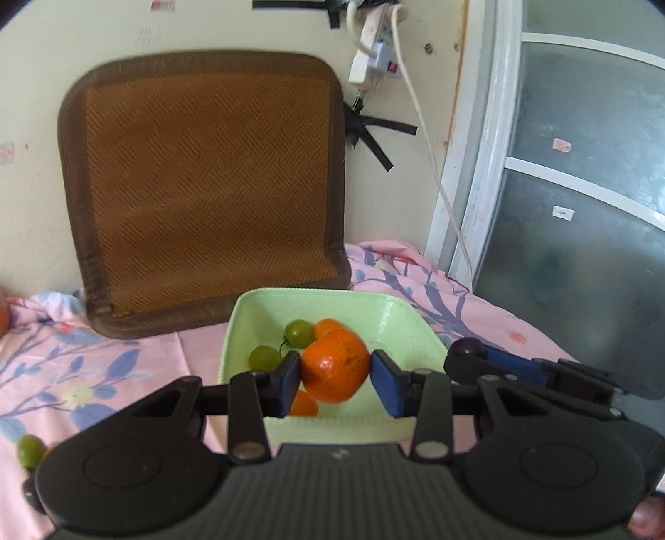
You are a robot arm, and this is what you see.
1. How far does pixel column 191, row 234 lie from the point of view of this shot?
about 34.9cm
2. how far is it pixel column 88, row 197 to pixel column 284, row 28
about 32.8cm
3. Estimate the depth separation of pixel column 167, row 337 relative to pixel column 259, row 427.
about 21.6cm
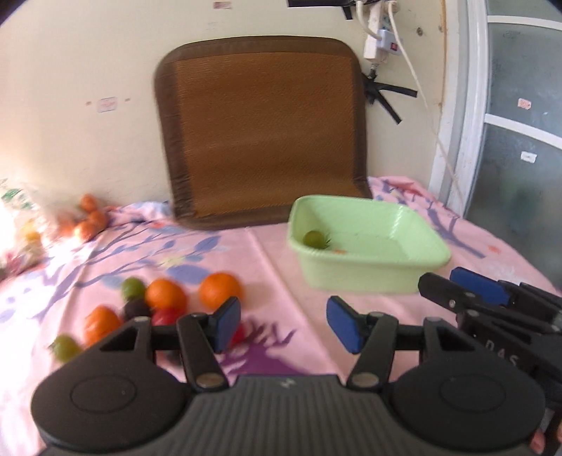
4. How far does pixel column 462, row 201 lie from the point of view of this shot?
about 54.2cm
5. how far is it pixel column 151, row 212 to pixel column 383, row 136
about 49.4cm
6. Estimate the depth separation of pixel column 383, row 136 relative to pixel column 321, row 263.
about 28.8cm
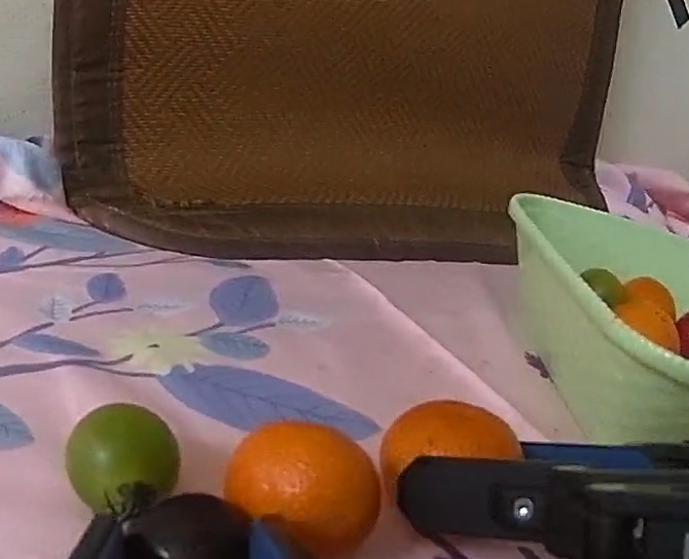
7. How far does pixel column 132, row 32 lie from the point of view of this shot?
about 36.9cm
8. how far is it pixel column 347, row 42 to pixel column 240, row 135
about 8.2cm
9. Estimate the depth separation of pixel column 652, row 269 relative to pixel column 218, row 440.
about 17.4cm
